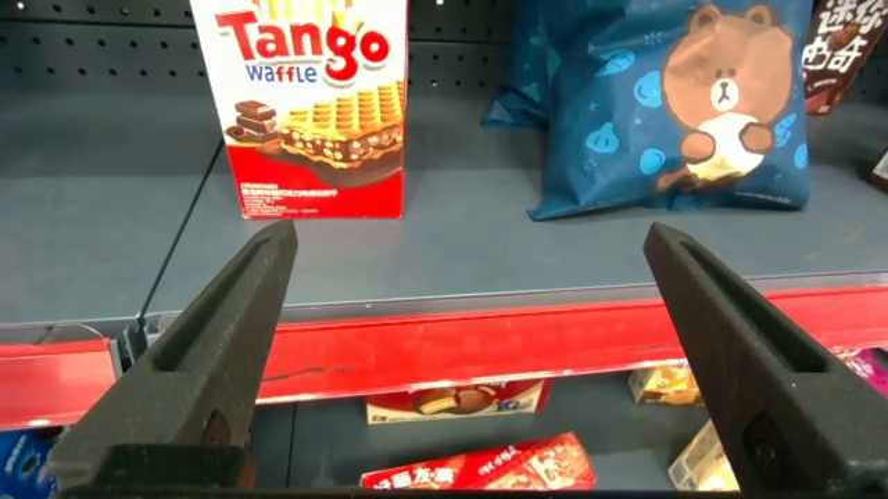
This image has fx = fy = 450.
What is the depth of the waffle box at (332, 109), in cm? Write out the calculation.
Physical span ≈ 9.7 cm
Opposite edges: (217, 109), (405, 109)
Apparent span = 405 − 217 = 188 px
Distance from the camera = focal length × physical span / apparent span = 450 × 9.7 / 188 = 23.2 cm
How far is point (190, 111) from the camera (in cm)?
38.8
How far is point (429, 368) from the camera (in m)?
0.233
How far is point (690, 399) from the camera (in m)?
0.684
